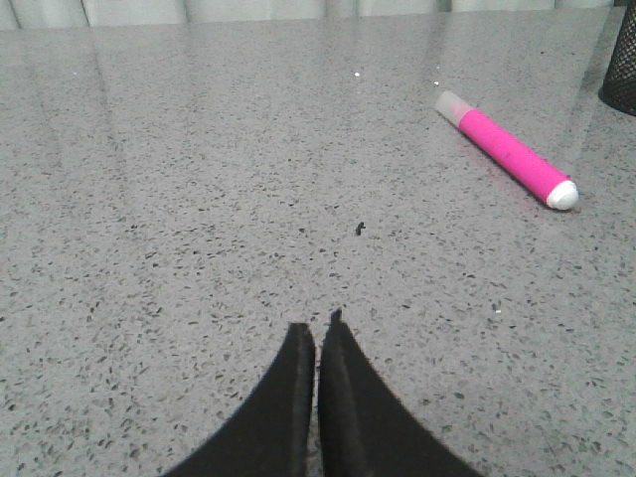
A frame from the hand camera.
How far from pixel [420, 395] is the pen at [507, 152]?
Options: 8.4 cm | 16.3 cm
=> 16.3 cm
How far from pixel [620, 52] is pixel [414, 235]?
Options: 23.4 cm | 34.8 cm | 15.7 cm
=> 23.4 cm
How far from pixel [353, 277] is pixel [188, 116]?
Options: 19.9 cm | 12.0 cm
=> 19.9 cm
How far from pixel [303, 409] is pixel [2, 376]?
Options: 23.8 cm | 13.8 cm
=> 13.8 cm
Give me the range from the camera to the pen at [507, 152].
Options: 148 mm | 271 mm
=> 271 mm
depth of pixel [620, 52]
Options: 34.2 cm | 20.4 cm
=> 34.2 cm
